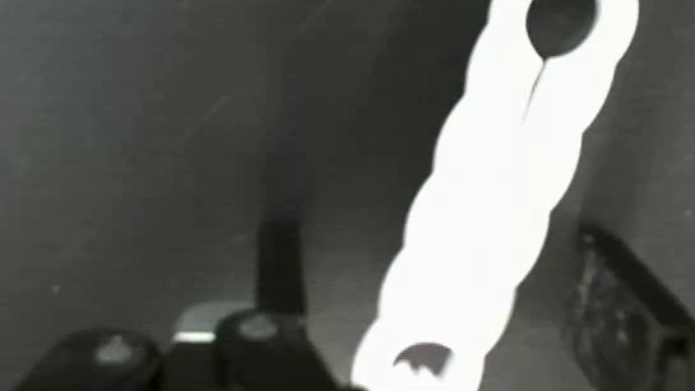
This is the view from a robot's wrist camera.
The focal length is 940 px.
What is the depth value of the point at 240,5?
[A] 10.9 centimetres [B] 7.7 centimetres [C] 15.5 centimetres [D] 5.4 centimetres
C

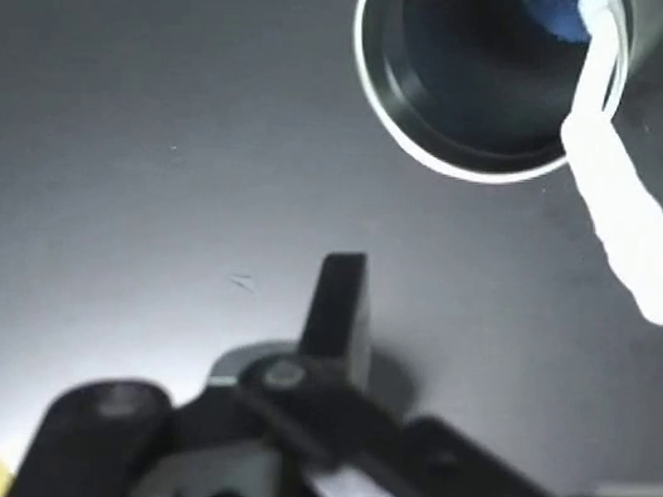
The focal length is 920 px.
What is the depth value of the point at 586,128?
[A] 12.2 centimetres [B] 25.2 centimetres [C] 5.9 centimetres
B

